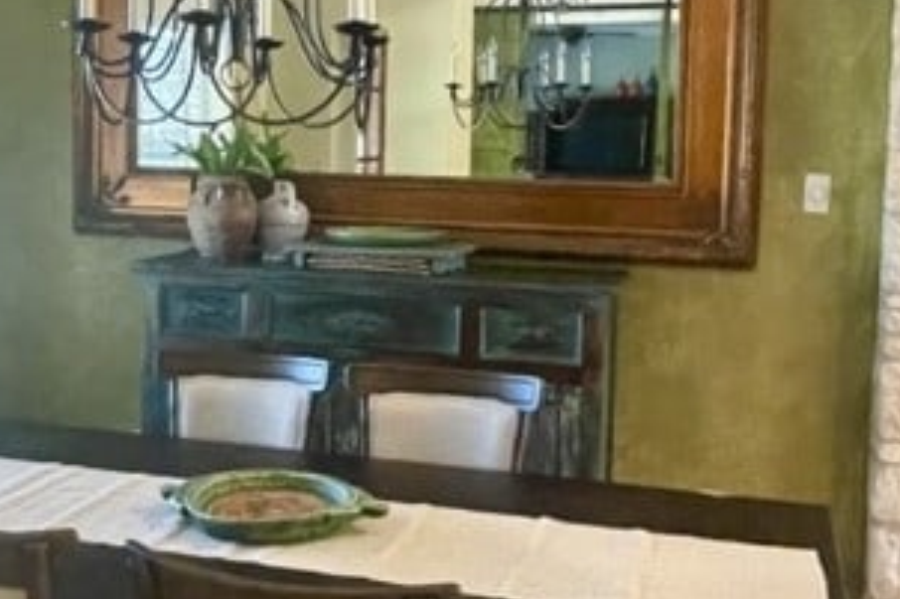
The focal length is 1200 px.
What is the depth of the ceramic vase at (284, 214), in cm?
368.4
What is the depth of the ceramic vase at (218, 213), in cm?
364.3
